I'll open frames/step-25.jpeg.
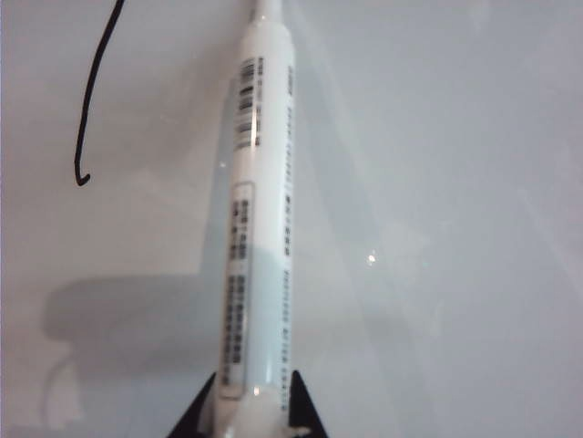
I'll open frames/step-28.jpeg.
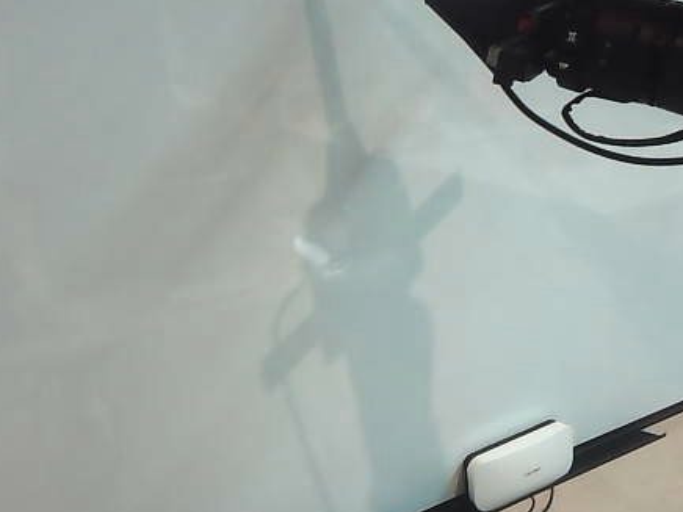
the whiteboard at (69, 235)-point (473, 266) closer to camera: the whiteboard at (69, 235)
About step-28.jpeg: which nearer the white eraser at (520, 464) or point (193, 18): point (193, 18)
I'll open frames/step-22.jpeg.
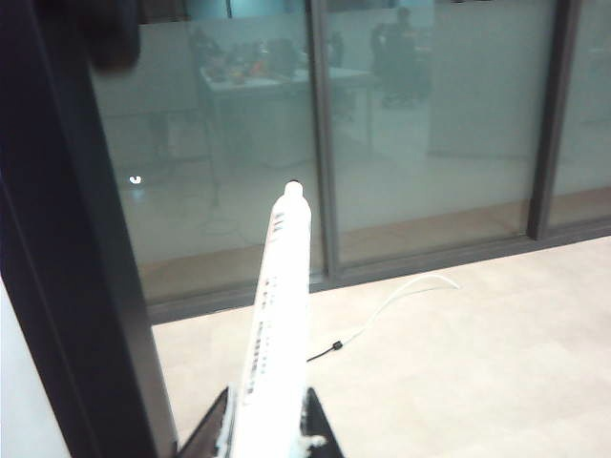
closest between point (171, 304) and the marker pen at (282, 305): the marker pen at (282, 305)
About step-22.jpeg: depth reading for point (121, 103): 1445 mm
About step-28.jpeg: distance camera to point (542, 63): 404 mm
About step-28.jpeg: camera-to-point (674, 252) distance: 770 mm
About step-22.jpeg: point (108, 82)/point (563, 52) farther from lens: point (563, 52)
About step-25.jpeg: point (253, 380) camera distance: 77 mm
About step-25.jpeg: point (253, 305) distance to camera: 82 mm
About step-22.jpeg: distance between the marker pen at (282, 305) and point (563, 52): 1990 mm
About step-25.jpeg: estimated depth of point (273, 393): 79 mm
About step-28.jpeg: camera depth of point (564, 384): 747 mm
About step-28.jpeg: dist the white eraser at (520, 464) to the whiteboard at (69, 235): 482 mm
